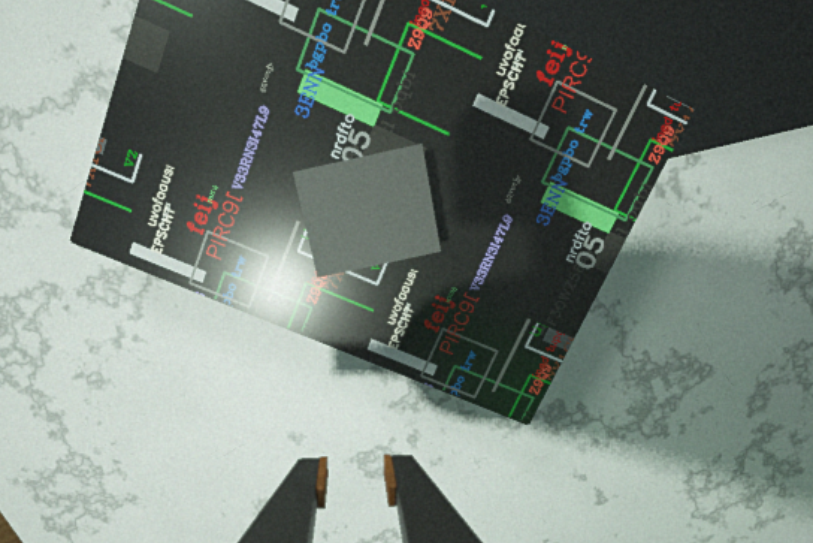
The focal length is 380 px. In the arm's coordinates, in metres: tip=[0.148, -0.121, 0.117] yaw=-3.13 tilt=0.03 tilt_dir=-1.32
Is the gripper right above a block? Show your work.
Block: pixel (368, 210)
Where the gripper would land: (354, 355)
Error right in the picture ≈ 0.006 m
Error up in the picture ≈ 0.073 m
Picture right, in the arm's axes = (cos(yaw), sin(yaw)) = (cos(-3.13), sin(-3.13)) = (-1.000, -0.012)
Picture up, in the arm's axes = (-sin(yaw), cos(yaw)) = (0.012, -1.000)
Move = error right * picture right + error up * picture up = 0.006 * (-1.000, -0.012) + 0.073 * (0.012, -1.000) = (-0.005, -0.073) m
New position = tip + move = (0.148, -0.121) + (-0.005, -0.073) = (0.143, -0.194) m
Length of the move = sqrt((-0.005)^2 + (-0.073)^2) = 0.073 m
Lined up (within 0.02 m)? 0.073 >= 0.02, so no
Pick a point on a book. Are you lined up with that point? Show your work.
Book: pixel (354, 84)
Where the gripper would land: (354, 355)
Error right in the picture ≈ 0.002 m
Error up in the picture ≈ 0.127 m
Picture right, in the arm's axes = (cos(yaw), sin(yaw)) = (cos(-3.13), sin(-3.13)) = (-1.000, -0.012)
Picture up, in the arm's axes = (-sin(yaw), cos(yaw)) = (0.012, -1.000)
Move = error right * picture right + error up * picture up = 0.002 * (-1.000, -0.012) + 0.127 * (0.012, -1.000) = (0.000, -0.127) m
New position = tip + move = (0.148, -0.121) + (0.000, -0.127) = (0.148, -0.248) m
Length of the move = sqrt(0.000^2 + (-0.127)^2) = 0.127 m
Lined up (within 0.02 m)? 0.127 >= 0.02, so no
